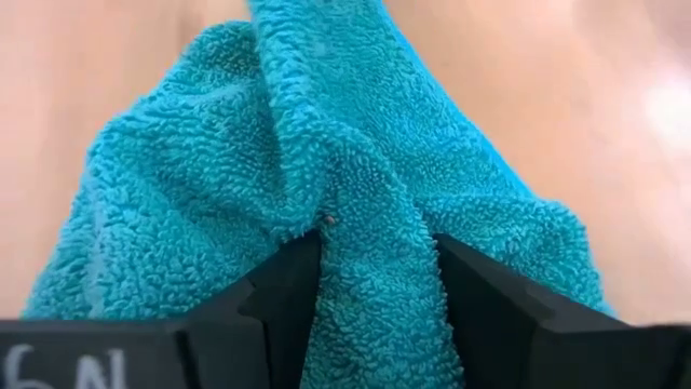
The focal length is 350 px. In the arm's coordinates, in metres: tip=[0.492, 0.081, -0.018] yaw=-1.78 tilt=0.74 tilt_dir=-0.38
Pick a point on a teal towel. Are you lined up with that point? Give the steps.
Teal towel: pixel (298, 133)
Where the gripper would land if it went straight down: (380, 255)
Offset right in the image ≈ -0.027 m
Offset up in the image ≈ 0.028 m
Image right, in the arm's axes = (cos(yaw), sin(yaw)) = (cos(-1.78), sin(-1.78)) = (-0.208, -0.978)
Image up, in the arm's axes = (-sin(yaw), cos(yaw)) = (0.978, -0.208)
Move = offset right × image right + offset up × image up = -0.027 × (-0.208, -0.978) + 0.028 × (0.978, -0.208) = (0.033, 0.021) m
New position = tip + move = (0.492, 0.081) + (0.033, 0.021) = (0.525, 0.102) m
Length of the move = √(0.033² + 0.021²) = 0.039 m
Lined up (within 0.02 m)? 0.039 ≥ 0.02, so no
